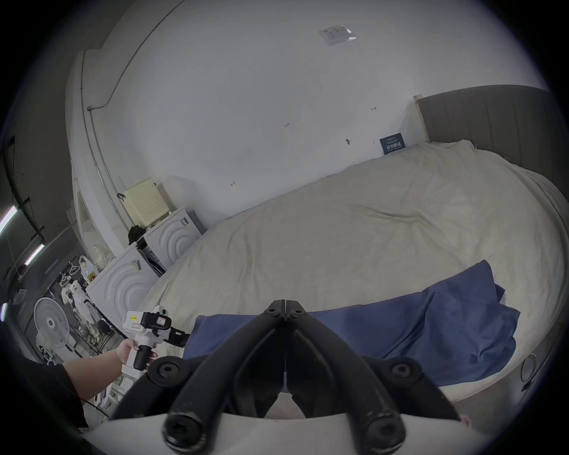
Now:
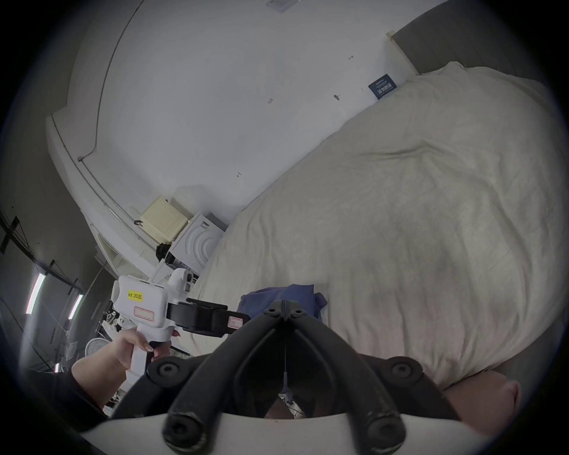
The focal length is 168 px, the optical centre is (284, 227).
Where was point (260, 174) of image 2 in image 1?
[253, 190]
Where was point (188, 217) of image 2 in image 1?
[171, 208]
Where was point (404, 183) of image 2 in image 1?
[391, 244]
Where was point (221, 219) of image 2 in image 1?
[202, 221]
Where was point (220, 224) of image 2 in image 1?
[199, 226]
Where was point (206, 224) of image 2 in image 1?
[186, 221]
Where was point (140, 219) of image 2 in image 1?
[123, 193]
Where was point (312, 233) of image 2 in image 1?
[298, 266]
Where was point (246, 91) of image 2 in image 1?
[268, 107]
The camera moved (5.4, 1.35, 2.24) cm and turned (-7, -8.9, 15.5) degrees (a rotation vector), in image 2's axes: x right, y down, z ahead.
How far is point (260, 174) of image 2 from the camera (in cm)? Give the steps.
In image 1: (253, 190)
Lens distortion: small
Corrected for the turn = (253, 190) rotated by (7, 8.9, -15.5) degrees = (267, 175)
Disparity in x = 267 - 260 = 7 px, too small to triangulate
Depth by eye: about 133.2 cm
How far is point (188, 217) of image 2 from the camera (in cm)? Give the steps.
In image 1: (171, 208)
Lens distortion: too large to triangulate
Depth by eye: about 186.3 cm
